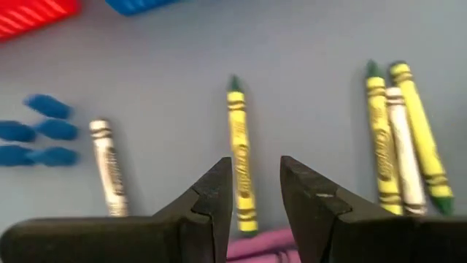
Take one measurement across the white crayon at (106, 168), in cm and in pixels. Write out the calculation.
Actual size ~ 1.0 cm
Opposite edges: (99, 170), (118, 166)
Apparent size = sqrt((118 - 99)**2 + (170 - 166)**2) = 19 px
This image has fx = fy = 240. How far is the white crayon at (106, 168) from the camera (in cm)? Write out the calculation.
Distance = focal length * actual size / apparent size = 240 * 1.0 / 19 = 12.6 cm
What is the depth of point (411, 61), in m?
0.148
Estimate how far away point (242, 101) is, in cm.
13.8
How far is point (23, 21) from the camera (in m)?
0.148
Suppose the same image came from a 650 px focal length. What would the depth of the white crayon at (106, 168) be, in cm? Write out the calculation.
Distance = focal length * actual size / apparent size = 650 * 1.0 / 19 = 34.2 cm
